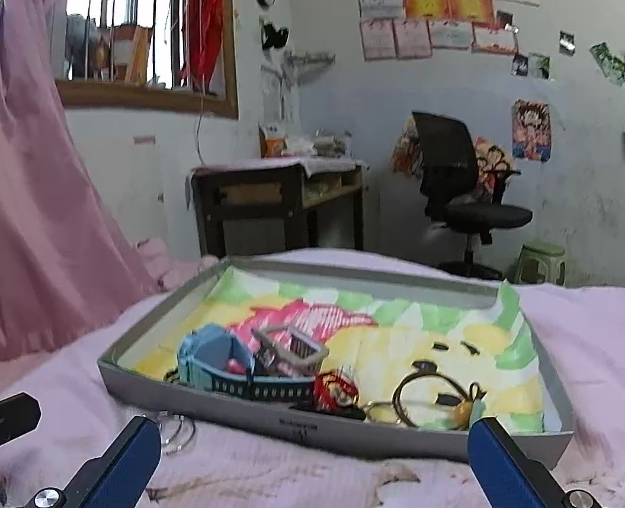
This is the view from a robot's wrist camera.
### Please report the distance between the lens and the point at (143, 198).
I'd estimate 96.4 cm.

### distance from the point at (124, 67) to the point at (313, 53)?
It comes to 145.2 cm.

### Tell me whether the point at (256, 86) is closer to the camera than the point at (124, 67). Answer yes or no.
No

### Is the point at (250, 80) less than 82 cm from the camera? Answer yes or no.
No

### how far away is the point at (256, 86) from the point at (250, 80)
About 6.1 cm.

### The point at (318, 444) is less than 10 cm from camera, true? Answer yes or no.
No

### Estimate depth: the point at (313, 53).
202.5 cm.

